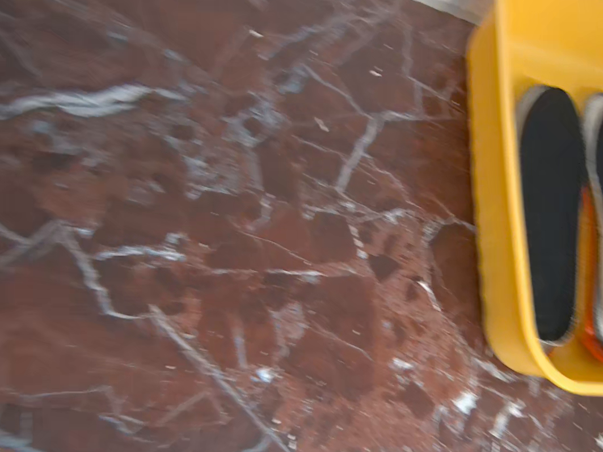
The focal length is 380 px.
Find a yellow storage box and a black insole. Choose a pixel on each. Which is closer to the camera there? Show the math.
Yellow storage box: pixel (566, 35), depth ≈ 40.6 cm
Black insole: pixel (551, 139), depth ≈ 36.3 cm
Comparison: 36.3 < 40.6
Answer: black insole
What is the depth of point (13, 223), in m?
0.251
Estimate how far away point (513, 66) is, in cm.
40.8
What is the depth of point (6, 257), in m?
0.246
